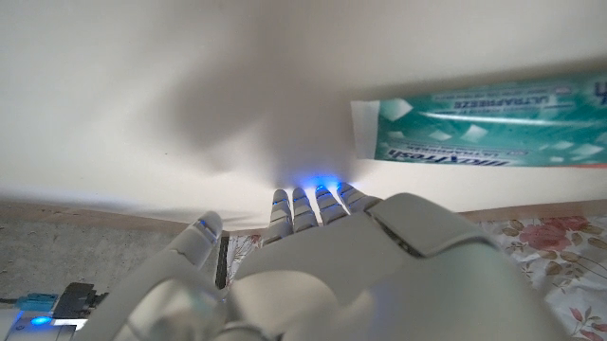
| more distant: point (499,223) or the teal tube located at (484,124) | point (499,223) |
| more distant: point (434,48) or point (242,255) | point (242,255) |
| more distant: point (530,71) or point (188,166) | point (188,166) |
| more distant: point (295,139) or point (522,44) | point (295,139) |
